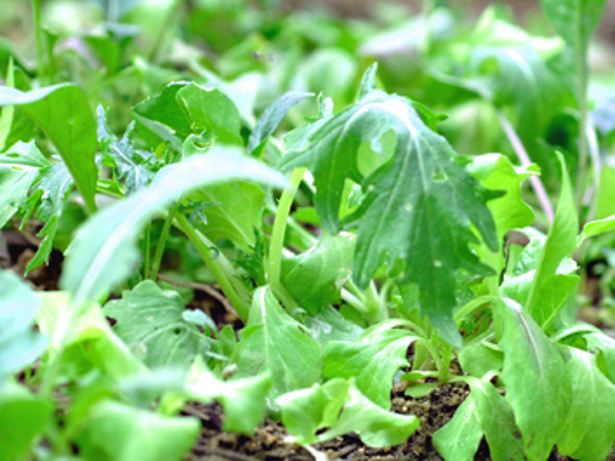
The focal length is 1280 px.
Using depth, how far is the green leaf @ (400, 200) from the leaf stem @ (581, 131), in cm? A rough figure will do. 13
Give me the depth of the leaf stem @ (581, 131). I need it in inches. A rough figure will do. 16
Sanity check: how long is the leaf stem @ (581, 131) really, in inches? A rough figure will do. 2
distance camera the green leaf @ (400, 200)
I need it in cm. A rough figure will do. 30
